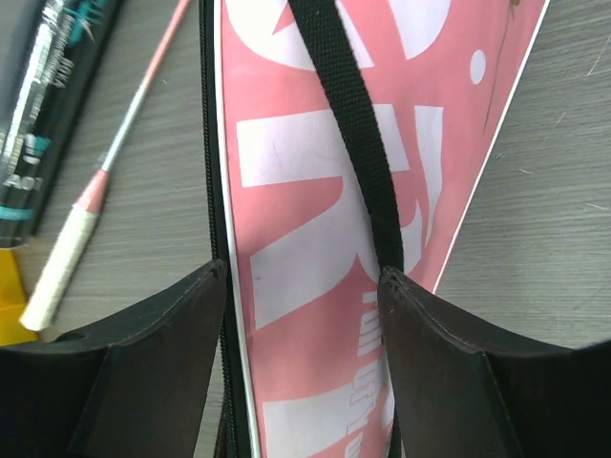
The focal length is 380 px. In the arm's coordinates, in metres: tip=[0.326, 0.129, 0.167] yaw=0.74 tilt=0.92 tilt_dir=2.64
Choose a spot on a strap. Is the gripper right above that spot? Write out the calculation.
Strap: at (317, 16)
Spot straight below the gripper: (299, 273)
Error right in the image ≈ 0.008 m
Error up in the image ≈ 0.098 m
Image right, in the arm's axes = (cos(yaw), sin(yaw)) = (cos(0.74), sin(0.74)) = (0.738, 0.674)
Image up, in the arm's axes = (-sin(yaw), cos(yaw)) = (-0.674, 0.738)
Move = error right × image right + error up × image up = 0.008 × (0.738, 0.674) + 0.098 × (-0.674, 0.738) = (-0.060, 0.078) m
New position = tip + move = (0.326, 0.129) + (-0.060, 0.078) = (0.266, 0.207) m
Distance to move = √((-0.060)² + 0.078²) = 0.098 m
Lined up (within 0.02 m)? 0.098 ≥ 0.02, so no
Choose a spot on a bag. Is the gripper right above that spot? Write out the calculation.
Bag: at (315, 209)
Spot straight below the gripper: (299, 273)
Error right in the image ≈ 0.006 m
Error up in the image ≈ 0.026 m
Image right, in the arm's axes = (cos(yaw), sin(yaw)) = (cos(0.74), sin(0.74)) = (0.738, 0.674)
Image up, in the arm's axes = (-sin(yaw), cos(yaw)) = (-0.674, 0.738)
Move = error right × image right + error up × image up = 0.006 × (0.738, 0.674) + 0.026 × (-0.674, 0.738) = (-0.013, 0.023) m
New position = tip + move = (0.326, 0.129) + (-0.013, 0.023) = (0.313, 0.152) m
Distance to move = √((-0.013)² + 0.023²) = 0.026 m
Lined up (within 0.02 m)? 0.026 ≥ 0.02, so no
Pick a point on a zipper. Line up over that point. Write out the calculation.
Zipper: at (234, 415)
Spot straight below the gripper: (299, 273)
Error right in the image ≈ -0.024 m
Error up in the image ≈ -0.058 m
Image right, in the arm's axes = (cos(yaw), sin(yaw)) = (cos(0.74), sin(0.74)) = (0.738, 0.674)
Image up, in the arm's axes = (-sin(yaw), cos(yaw)) = (-0.674, 0.738)
Move = error right × image right + error up × image up = -0.024 × (0.738, 0.674) + (-0.058) × (-0.674, 0.738) = (0.021, -0.059) m
New position = tip + move = (0.326, 0.129) + (0.021, -0.059) = (0.347, 0.070) m
Distance to move = √(0.021² + (-0.059)²) = 0.063 m
Lined up to begin with (within 0.02 m)? 0.063 ≥ 0.02, so no
